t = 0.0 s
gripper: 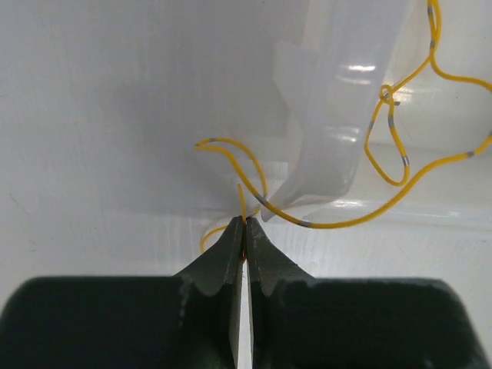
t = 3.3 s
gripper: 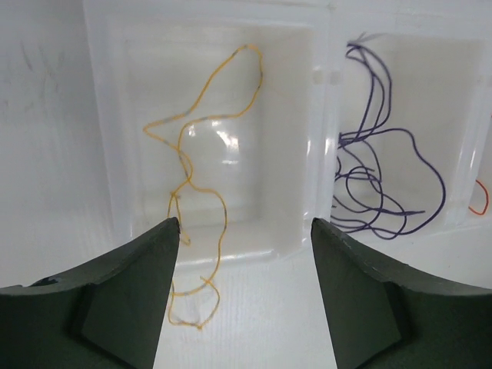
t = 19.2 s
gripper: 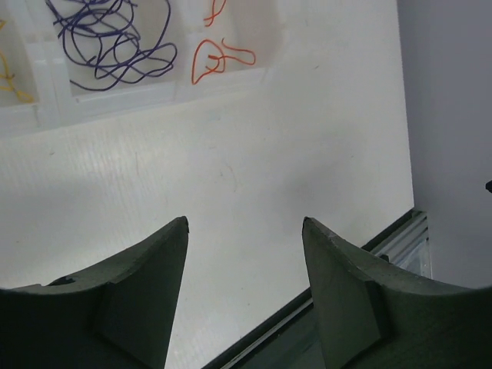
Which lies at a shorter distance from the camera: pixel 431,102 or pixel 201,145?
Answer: Pixel 201,145
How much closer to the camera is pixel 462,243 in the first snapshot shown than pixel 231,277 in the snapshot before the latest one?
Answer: 0.123m
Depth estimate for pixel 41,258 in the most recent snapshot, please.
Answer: 0.272m
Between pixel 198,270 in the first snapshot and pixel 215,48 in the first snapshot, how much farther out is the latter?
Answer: 0.032m
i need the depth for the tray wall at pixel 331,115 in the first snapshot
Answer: 0.126m
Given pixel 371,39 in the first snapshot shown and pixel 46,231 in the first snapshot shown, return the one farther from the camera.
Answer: Pixel 46,231 in the first snapshot shown
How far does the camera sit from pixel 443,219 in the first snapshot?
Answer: 0.152m
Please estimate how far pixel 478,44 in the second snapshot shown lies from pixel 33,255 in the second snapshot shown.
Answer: 0.346m
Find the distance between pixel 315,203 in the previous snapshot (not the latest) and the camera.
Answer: 0.189m
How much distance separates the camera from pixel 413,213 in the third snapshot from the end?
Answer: 0.150m
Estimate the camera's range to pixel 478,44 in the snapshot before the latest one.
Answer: 0.192m
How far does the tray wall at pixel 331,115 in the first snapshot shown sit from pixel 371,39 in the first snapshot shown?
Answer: 0.031m
